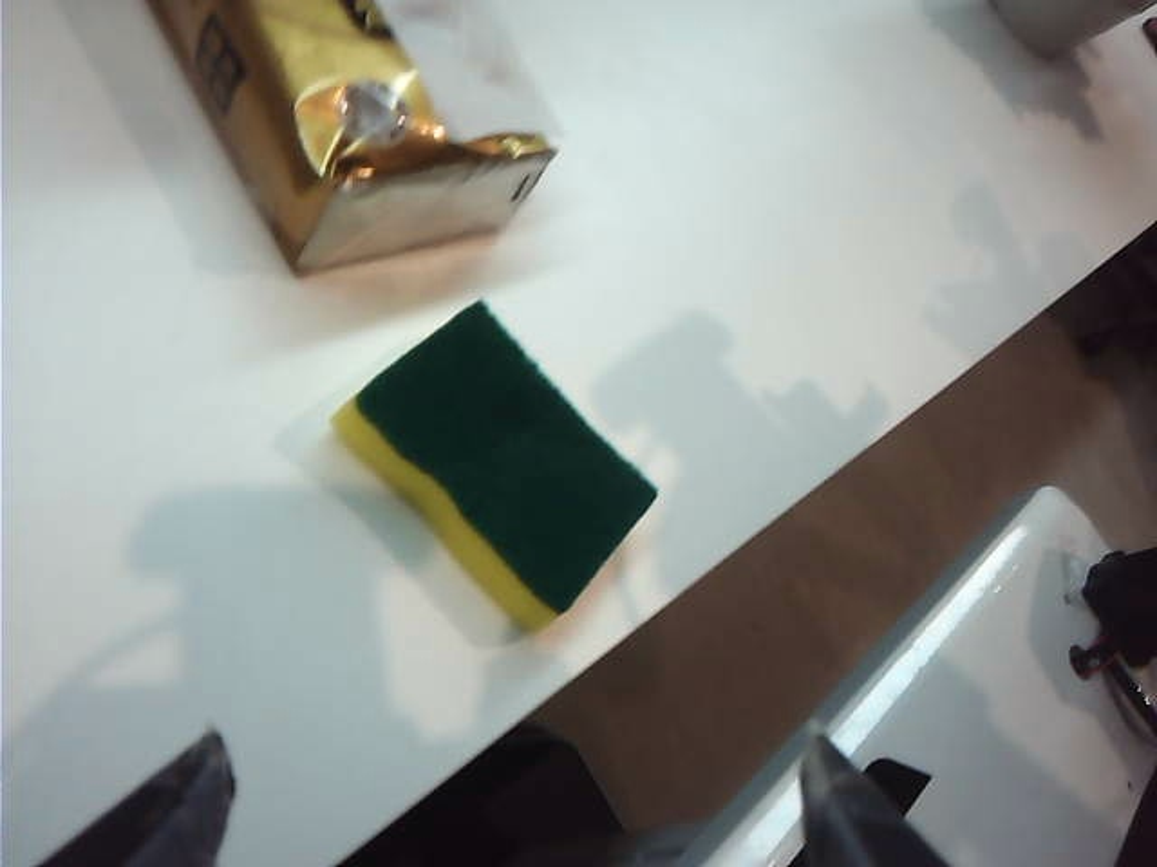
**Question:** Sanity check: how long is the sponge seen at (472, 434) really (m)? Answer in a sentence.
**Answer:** The estimated length of the sponge seen at (472, 434) is 0.099 m.

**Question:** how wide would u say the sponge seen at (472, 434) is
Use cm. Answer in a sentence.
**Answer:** The sponge seen at (472, 434) is roughly 6.8 cm across.

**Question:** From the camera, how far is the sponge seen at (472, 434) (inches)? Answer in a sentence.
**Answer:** The camera is separated from the sponge seen at (472, 434) by 11.2 in.

